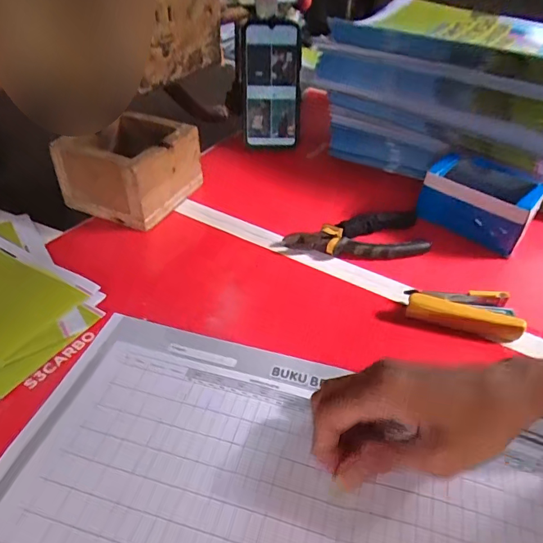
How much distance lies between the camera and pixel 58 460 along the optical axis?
29.2 cm

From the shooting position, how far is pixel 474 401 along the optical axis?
0.849 ft

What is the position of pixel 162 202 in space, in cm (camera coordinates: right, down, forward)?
(-12.4, -7.9, 50.1)

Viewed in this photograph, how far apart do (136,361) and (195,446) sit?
92 mm

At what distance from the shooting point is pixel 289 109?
65.5 centimetres

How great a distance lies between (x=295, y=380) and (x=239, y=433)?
0.205 feet

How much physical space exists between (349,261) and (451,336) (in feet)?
0.423

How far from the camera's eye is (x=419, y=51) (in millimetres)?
546

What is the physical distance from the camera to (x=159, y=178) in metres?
0.479

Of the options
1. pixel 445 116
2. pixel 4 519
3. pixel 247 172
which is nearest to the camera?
pixel 4 519

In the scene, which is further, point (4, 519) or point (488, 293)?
point (488, 293)

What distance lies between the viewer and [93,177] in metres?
0.480

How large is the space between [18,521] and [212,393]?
0.463 ft

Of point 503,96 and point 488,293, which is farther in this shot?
point 503,96

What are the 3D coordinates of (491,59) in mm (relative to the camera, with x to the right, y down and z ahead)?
(252, -243, 504)

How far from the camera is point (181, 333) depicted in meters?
0.381

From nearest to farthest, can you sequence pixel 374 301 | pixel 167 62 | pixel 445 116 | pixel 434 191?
1. pixel 167 62
2. pixel 374 301
3. pixel 434 191
4. pixel 445 116

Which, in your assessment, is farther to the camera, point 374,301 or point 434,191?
point 434,191

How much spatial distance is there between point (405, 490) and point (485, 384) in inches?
3.37

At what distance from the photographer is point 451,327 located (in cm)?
39.6

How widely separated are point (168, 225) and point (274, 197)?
0.190 meters

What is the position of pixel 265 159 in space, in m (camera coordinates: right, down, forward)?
(-0.009, -0.167, 0.659)

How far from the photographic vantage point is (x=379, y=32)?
1.974ft
